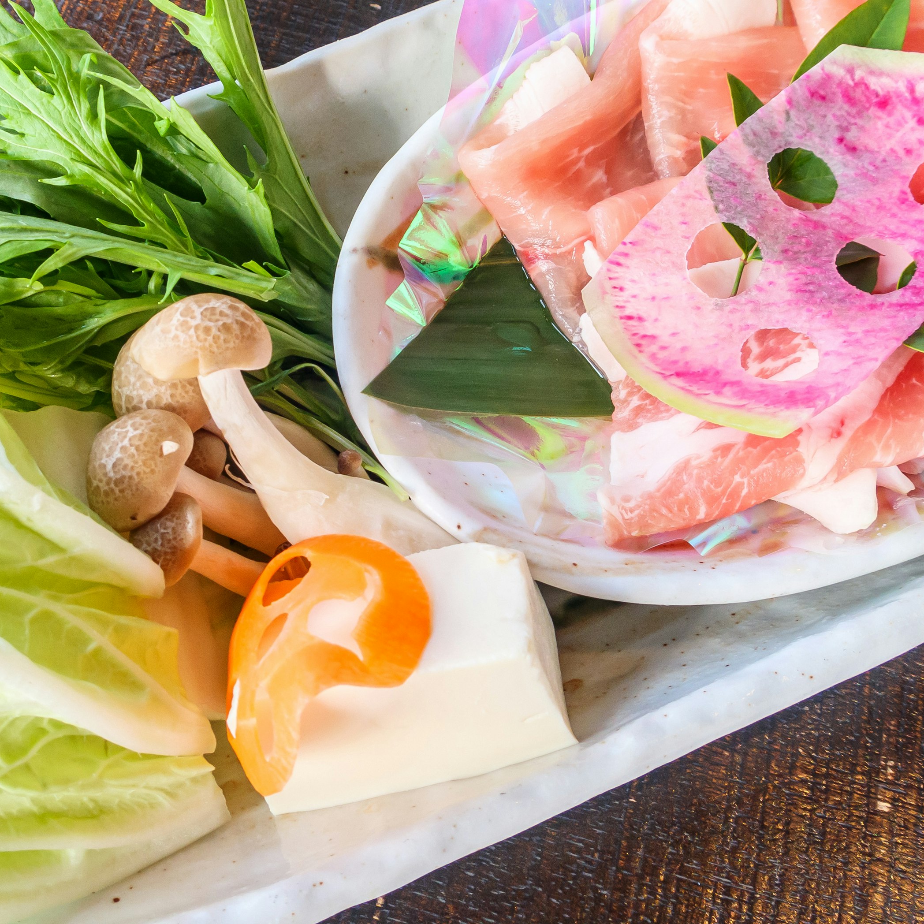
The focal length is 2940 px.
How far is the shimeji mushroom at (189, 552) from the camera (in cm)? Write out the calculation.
Endpoints: (157, 514), (243, 595)
Real size: about 1.9 cm
Size in the image = sqrt((243 - 157)^2 + (595 - 514)^2) = 118 px
Distance from the camera = focal length * real size / size in the image = 2940 * 1.9 / 118 = 47.3 cm
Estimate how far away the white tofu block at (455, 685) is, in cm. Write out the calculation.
Endpoints: (266, 797), (572, 731)
Real size: about 5.0 cm
Size in the image = sqrt((572 - 266)^2 + (797 - 731)^2) = 313 px
Distance from the camera = focal length * real size / size in the image = 2940 * 5.0 / 313 = 47.0 cm
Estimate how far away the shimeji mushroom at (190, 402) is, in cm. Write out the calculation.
Endpoints: (114, 368), (336, 472)
Real size: about 4.1 cm
Size in the image = sqrt((336 - 114)^2 + (472 - 368)^2) = 245 px
Distance from the camera = focal length * real size / size in the image = 2940 * 4.1 / 245 = 49.2 cm
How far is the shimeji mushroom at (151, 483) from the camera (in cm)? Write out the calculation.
Endpoints: (136, 410), (269, 554)
Real size: about 3.2 cm
Size in the image = sqrt((269 - 136)^2 + (554 - 410)^2) = 196 px
Distance from the camera = focal length * real size / size in the image = 2940 * 3.2 / 196 = 48.0 cm
